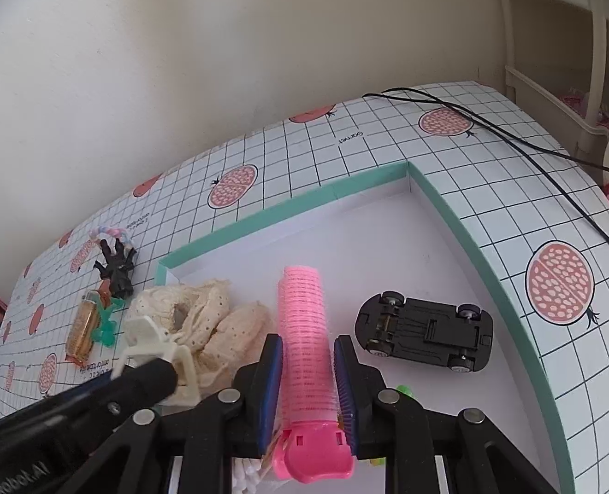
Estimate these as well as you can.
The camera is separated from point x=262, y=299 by 0.202 m.
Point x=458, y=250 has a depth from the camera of 0.164 m.
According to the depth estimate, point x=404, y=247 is 0.190 m from the camera.
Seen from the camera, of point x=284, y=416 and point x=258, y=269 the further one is point x=258, y=269.
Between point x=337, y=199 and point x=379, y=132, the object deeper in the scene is point x=379, y=132.
